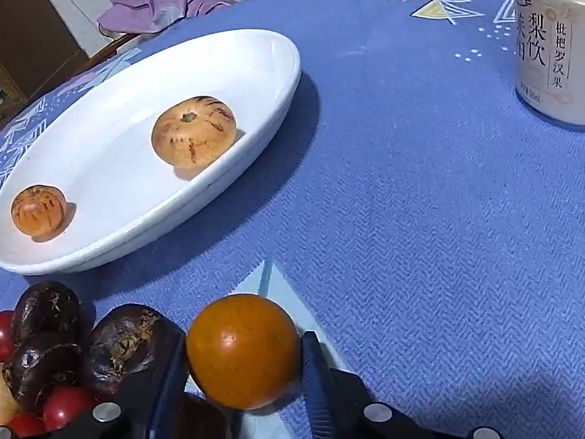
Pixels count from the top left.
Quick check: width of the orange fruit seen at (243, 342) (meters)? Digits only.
0.035

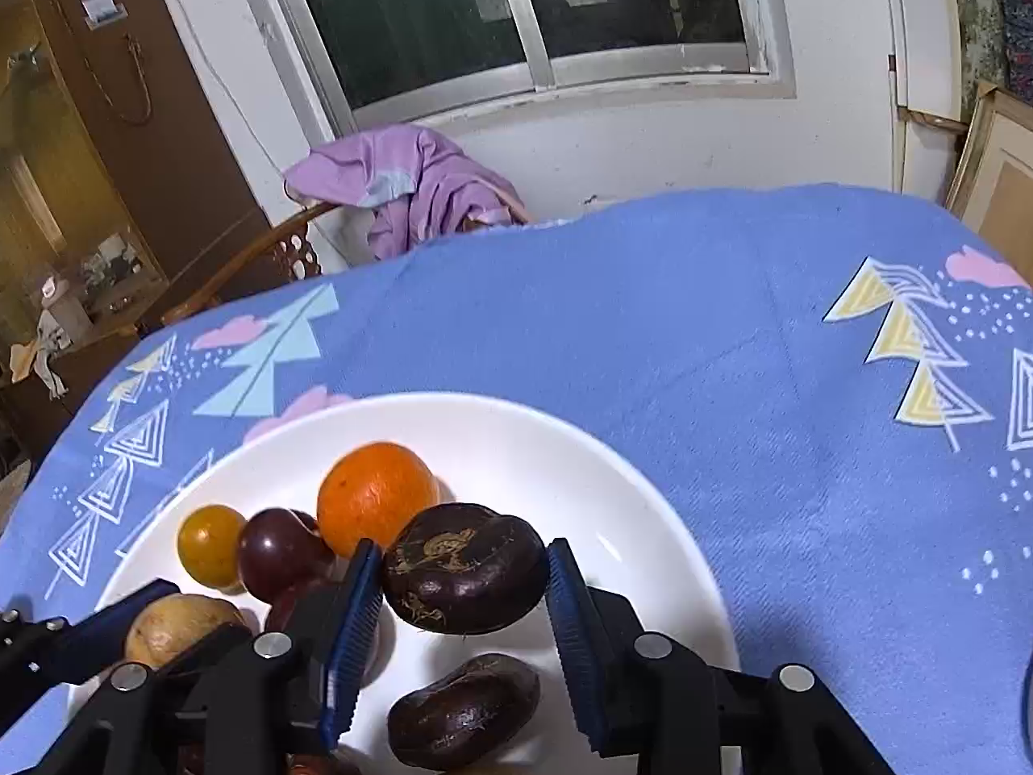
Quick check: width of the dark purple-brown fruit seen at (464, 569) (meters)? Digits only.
0.039

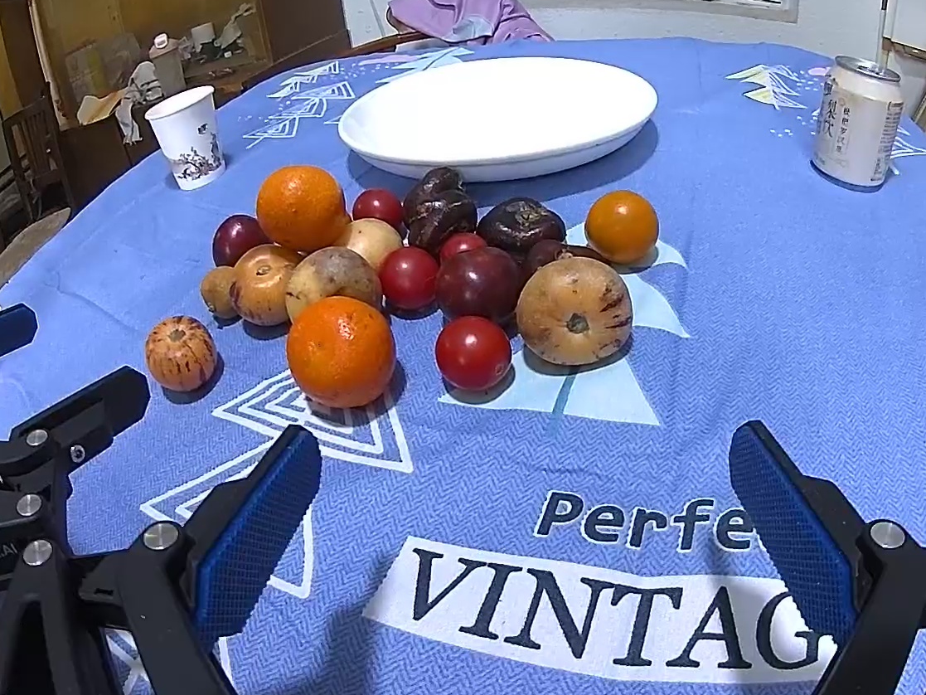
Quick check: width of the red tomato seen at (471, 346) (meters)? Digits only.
0.030

